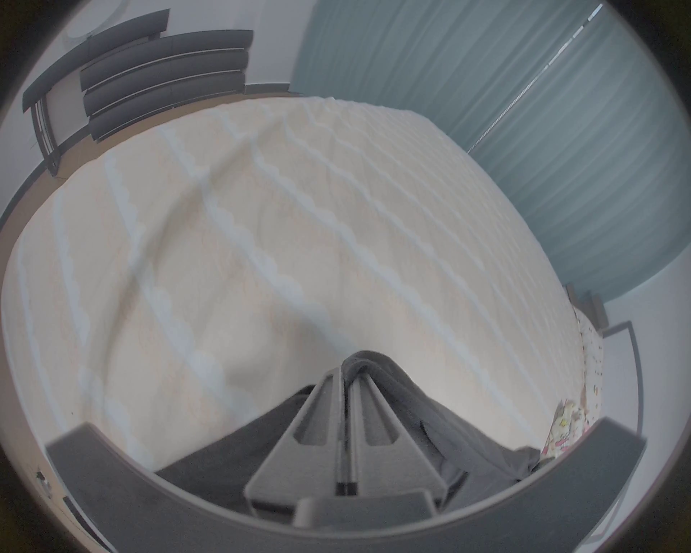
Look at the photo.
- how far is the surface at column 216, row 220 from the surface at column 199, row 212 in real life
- Estimated: 18mm.
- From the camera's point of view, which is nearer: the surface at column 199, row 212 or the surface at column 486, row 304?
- The surface at column 199, row 212 is closest.
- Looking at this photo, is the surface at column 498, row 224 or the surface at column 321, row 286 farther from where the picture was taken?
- The surface at column 498, row 224 is further.
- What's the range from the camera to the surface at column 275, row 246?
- I'd estimate 143mm.
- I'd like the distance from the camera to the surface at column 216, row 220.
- 130mm.
